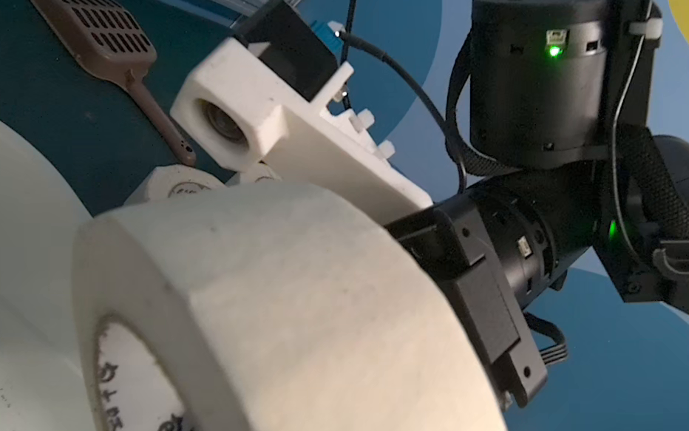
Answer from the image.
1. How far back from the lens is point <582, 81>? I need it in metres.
0.178 m
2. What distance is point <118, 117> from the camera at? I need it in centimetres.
44.9 cm
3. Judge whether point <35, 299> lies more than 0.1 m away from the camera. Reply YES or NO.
YES
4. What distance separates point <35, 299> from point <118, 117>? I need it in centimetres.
20.5 cm
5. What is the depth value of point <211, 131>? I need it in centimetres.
17.4 cm
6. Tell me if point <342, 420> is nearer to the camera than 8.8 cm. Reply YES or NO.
YES
